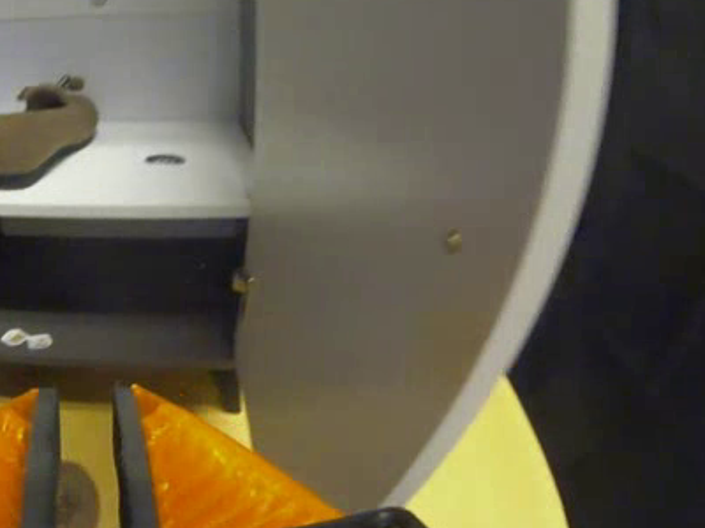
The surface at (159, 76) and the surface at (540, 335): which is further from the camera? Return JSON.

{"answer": "surface at (540, 335)"}

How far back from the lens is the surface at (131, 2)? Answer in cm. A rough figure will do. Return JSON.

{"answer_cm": 62}

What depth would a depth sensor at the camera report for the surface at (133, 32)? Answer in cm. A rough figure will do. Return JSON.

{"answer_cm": 64}

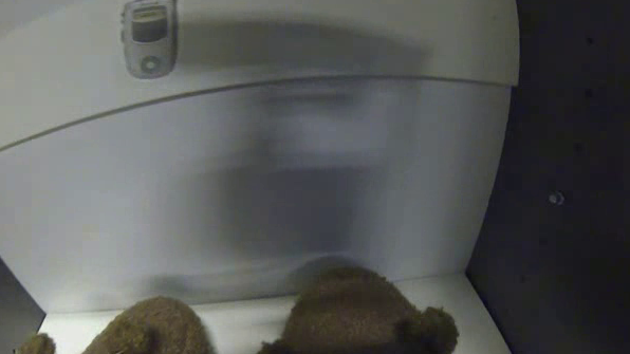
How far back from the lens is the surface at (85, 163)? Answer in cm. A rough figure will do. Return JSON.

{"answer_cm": 16}

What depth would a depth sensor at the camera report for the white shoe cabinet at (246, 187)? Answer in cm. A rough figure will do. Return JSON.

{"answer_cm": 18}

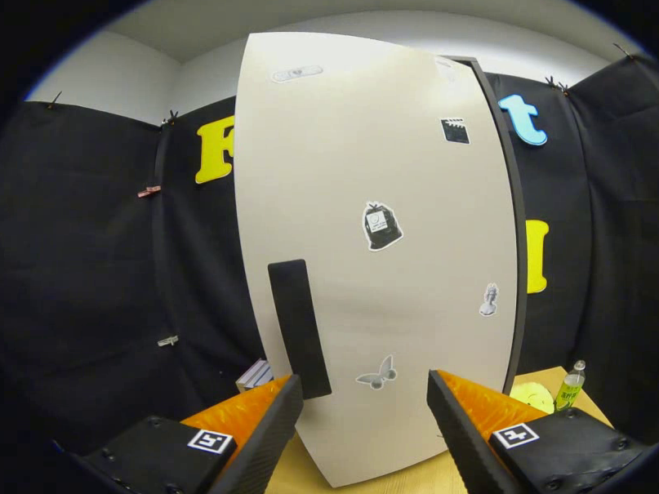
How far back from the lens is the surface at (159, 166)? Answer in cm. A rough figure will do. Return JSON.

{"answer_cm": 92}

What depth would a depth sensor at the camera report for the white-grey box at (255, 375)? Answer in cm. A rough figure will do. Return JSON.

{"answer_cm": 58}

